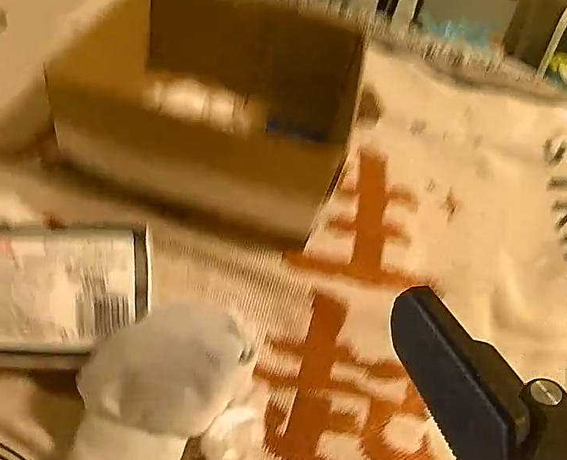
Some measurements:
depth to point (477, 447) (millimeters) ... 78
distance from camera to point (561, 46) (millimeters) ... 1843
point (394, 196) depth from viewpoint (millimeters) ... 457
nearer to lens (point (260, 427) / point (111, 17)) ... point (260, 427)
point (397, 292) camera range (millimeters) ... 394
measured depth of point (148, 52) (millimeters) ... 468
